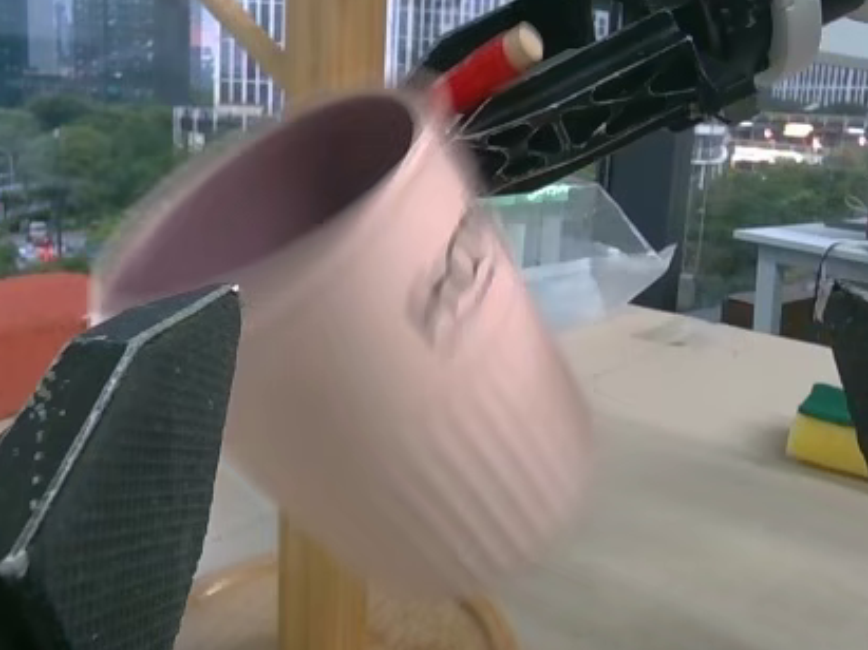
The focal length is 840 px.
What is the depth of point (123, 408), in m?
0.068
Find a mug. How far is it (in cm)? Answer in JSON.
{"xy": [376, 323], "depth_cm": 15.2}
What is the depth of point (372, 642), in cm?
27.0
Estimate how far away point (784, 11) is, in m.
0.222
